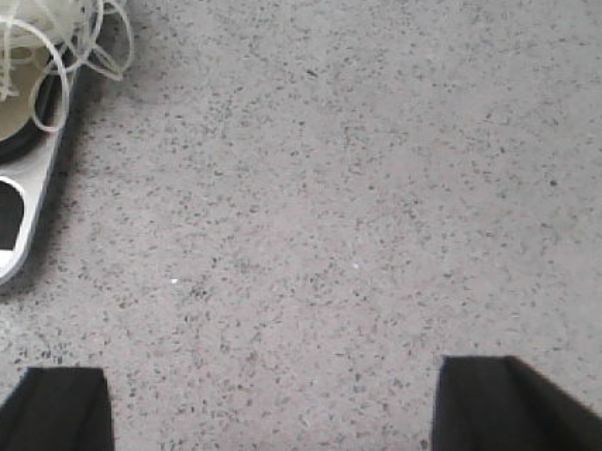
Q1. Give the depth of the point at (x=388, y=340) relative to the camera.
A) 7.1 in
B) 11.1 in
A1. B) 11.1 in

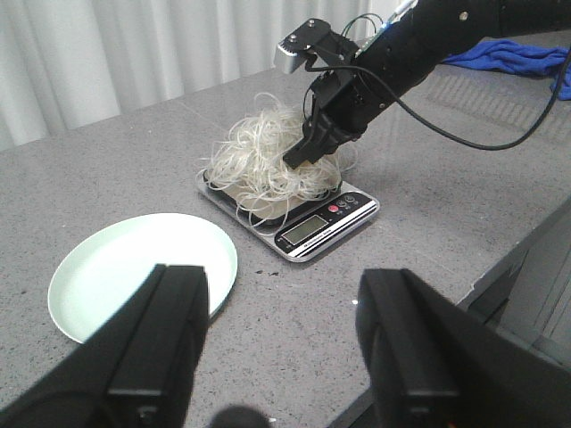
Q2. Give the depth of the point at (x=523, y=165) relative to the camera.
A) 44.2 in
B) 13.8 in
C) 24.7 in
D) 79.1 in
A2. C) 24.7 in

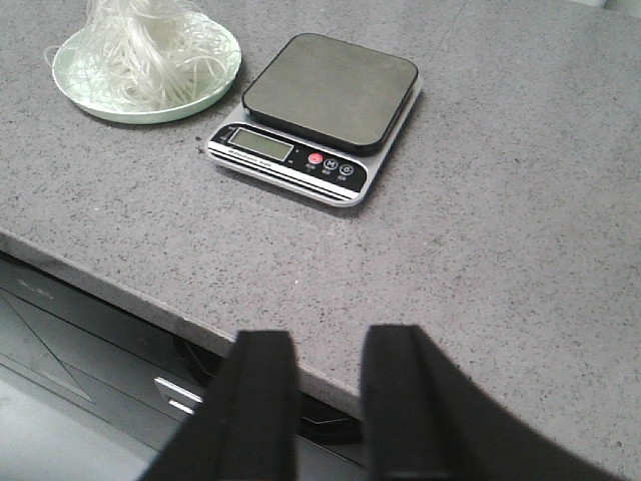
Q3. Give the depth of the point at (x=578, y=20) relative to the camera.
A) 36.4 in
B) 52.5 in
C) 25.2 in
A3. C) 25.2 in

